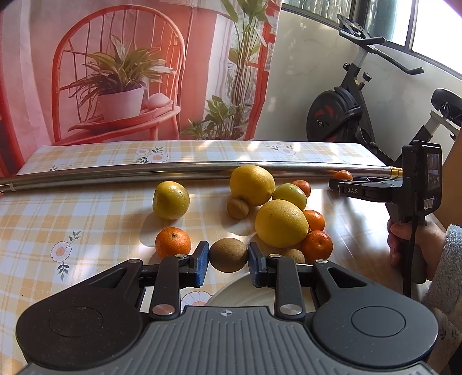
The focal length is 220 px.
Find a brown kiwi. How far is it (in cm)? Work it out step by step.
Pixel: (228, 253)
Edges: (228, 237), (228, 273)
Span in the image = 273 - 237 = 36 px
Physical span ~ 2.4 cm
Distance from the camera = focal length * physical span / span in the image = 220 * 2.4 / 36 = 14.7 cm
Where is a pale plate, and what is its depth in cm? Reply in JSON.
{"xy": [239, 292], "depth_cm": 18.4}
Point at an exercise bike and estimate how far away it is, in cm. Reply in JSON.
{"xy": [346, 109], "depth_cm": 101.2}
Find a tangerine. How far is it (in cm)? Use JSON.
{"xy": [342, 174], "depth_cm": 34.0}
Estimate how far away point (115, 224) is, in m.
0.246
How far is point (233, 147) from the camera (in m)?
0.438
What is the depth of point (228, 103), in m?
0.842
